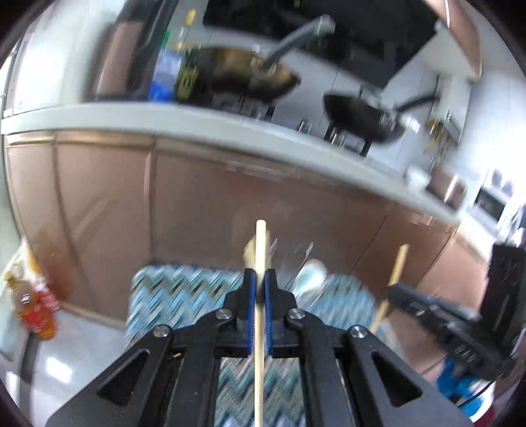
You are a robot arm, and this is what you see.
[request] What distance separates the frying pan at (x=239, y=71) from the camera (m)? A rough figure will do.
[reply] 0.39 m.
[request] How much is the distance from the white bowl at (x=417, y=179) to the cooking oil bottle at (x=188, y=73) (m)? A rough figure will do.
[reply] 1.33 m.
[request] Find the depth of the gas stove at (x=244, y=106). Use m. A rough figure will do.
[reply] 0.58 m.
